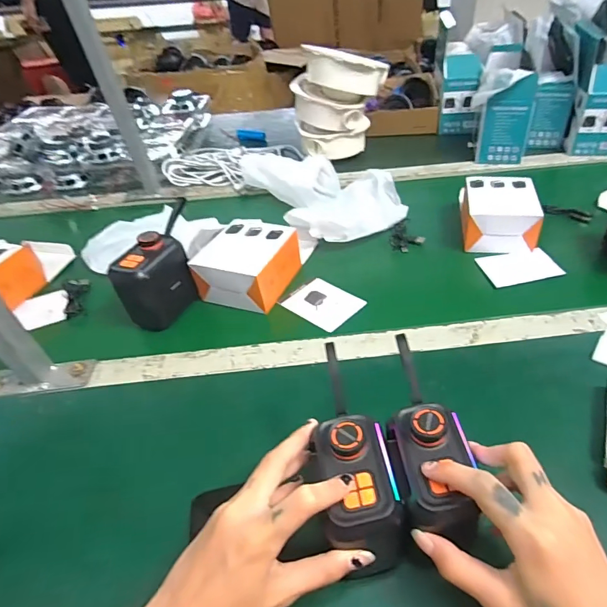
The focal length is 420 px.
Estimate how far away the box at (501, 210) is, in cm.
62.5
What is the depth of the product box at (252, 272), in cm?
56.6
